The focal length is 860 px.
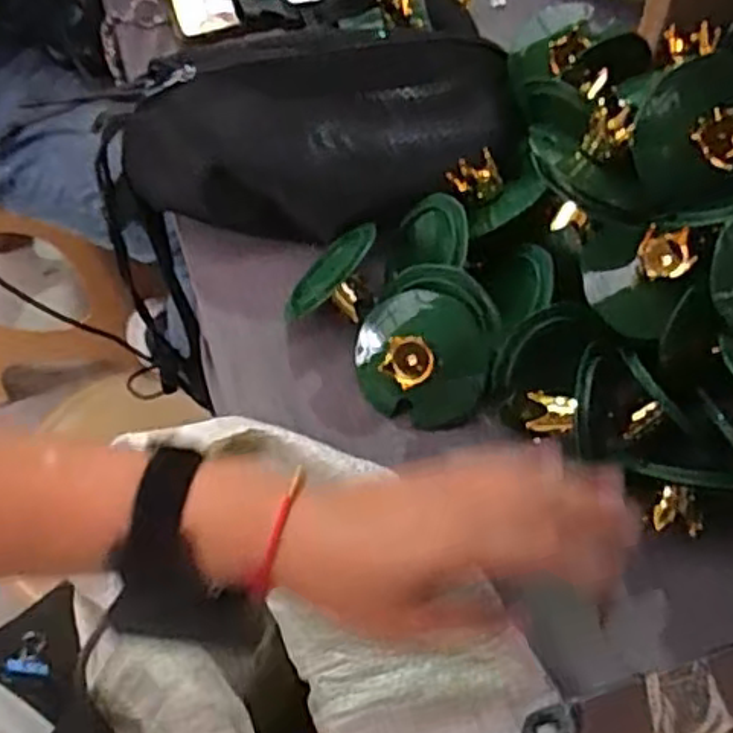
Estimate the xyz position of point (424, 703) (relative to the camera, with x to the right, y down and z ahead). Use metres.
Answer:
(0.028, 0.166, 0.421)

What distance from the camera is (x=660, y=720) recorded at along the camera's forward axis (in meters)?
0.389

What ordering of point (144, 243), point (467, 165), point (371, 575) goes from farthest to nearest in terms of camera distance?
1. point (144, 243)
2. point (467, 165)
3. point (371, 575)

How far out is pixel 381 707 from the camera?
0.420 m

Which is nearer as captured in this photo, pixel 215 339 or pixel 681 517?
pixel 681 517

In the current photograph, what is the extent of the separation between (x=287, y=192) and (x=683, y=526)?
30.7 cm

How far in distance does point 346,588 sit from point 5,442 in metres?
0.156

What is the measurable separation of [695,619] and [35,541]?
0.323m

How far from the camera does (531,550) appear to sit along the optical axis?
34.1 centimetres

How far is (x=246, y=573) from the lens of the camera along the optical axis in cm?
35.2

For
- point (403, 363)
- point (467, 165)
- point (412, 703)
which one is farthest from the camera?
point (467, 165)

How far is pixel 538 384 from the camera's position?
1.544ft

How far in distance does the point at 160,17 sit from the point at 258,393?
35.8 centimetres

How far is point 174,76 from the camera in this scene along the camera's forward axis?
57.6 centimetres

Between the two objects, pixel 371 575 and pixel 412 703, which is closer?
pixel 371 575

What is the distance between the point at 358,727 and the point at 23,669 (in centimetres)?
25.4

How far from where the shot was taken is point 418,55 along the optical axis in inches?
22.34

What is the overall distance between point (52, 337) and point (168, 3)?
0.568 meters

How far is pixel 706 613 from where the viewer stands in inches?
17.39

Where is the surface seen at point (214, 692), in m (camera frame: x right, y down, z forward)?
(-0.079, 0.168, 0.438)

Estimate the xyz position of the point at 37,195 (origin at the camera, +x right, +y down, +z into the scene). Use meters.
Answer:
(-0.309, -0.160, 0.795)

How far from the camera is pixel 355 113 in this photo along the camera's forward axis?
0.565 meters

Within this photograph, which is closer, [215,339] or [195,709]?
[195,709]
